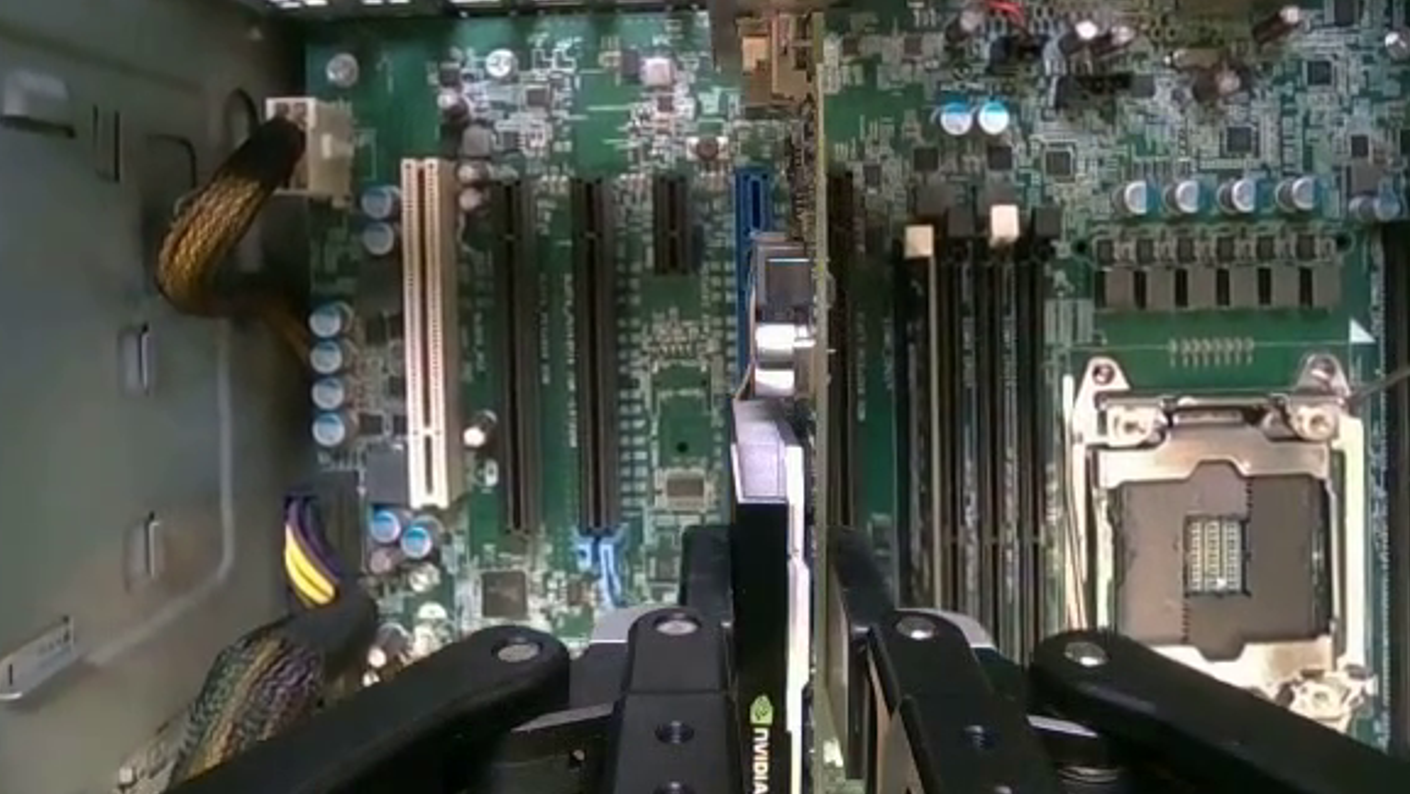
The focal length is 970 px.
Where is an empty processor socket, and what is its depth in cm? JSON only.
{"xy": [1208, 533], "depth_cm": 24.3}
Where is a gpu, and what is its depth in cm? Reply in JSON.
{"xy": [770, 460], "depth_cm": 15.5}
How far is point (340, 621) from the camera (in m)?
0.191
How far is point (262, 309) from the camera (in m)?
0.230
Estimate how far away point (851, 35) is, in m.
0.243
